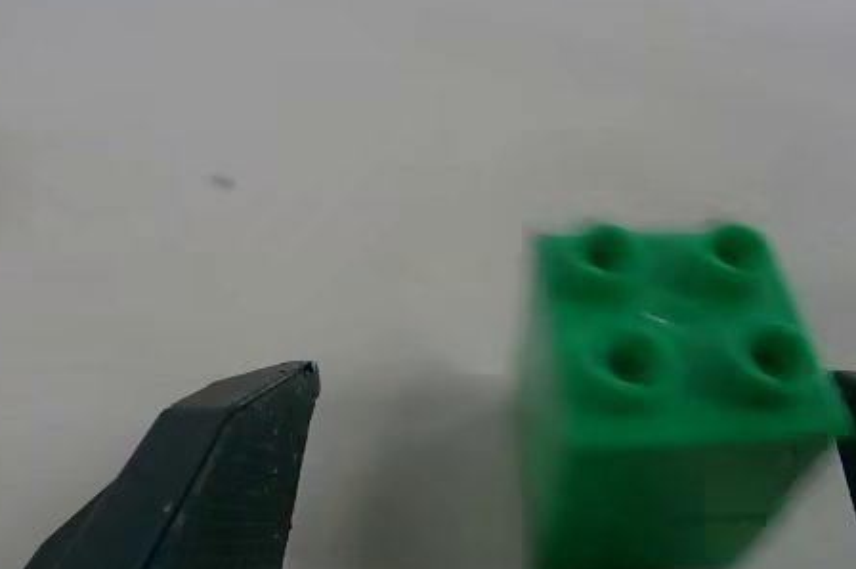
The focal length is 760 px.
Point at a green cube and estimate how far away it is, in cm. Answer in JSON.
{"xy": [681, 401], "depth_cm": 8.3}
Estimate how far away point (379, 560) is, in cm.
10.5
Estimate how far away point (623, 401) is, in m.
0.081
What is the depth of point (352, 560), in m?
0.105
